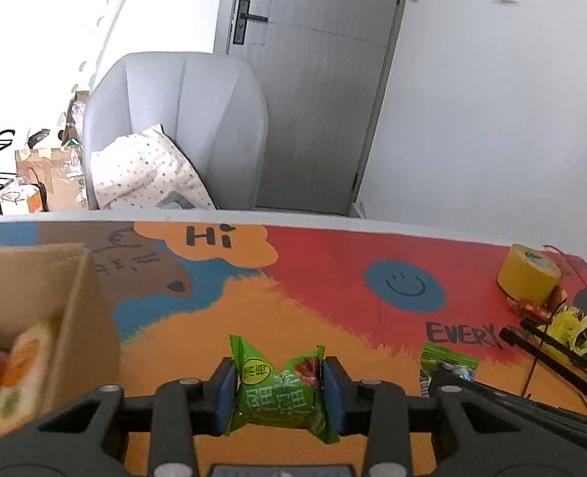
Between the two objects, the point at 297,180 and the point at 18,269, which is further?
the point at 297,180

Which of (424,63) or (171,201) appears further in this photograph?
(424,63)

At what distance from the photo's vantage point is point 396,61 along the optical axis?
1663 millimetres

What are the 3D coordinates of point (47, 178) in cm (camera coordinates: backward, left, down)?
(-141.4, 113.2, -31.1)

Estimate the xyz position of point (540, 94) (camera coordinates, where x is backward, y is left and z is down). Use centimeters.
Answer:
(-79.4, -68.3, -42.1)

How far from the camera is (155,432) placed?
6.8cm

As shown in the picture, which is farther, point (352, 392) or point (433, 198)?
point (433, 198)

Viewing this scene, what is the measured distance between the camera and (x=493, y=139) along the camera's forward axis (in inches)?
39.76

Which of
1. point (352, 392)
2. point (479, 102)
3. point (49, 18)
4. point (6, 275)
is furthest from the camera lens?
point (49, 18)

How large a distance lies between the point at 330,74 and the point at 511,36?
1.001 meters

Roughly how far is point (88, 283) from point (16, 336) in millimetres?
93

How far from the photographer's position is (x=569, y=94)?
68.7 cm

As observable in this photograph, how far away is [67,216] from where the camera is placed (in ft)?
1.297

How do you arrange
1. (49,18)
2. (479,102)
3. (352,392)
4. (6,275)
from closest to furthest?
(352,392) < (6,275) < (479,102) < (49,18)

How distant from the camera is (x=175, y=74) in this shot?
2.868 ft

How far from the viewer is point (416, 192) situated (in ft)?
4.822

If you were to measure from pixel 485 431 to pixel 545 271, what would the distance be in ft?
1.331

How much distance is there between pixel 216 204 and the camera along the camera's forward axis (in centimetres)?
94.5

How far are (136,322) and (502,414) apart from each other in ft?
0.895

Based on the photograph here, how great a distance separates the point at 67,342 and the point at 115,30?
183.5cm

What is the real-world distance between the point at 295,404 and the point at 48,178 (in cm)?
175.7

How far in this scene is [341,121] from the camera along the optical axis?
1.871 meters

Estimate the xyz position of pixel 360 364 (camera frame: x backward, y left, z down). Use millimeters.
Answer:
(-280, -55, 100)
